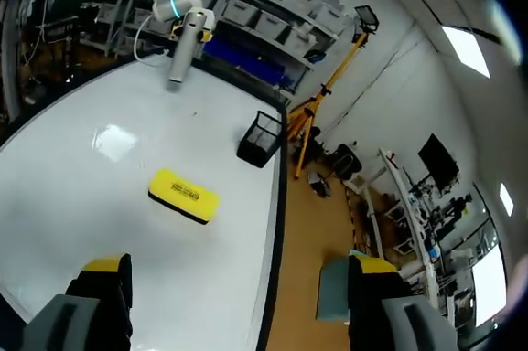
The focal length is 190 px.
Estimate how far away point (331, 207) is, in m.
1.93
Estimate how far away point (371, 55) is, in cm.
166.7
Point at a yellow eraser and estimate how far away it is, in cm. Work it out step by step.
Position in the image: (175, 192)
Edges: (175, 211), (190, 182)
Apparent span = sqrt((190 - 175)^2 + (211 - 182)^2) = 33 px
True span ≈ 5.2 cm
Distance = focal length * true span / apparent span = 190 * 5.2 / 33 = 29.9 cm
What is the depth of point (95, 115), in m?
0.32
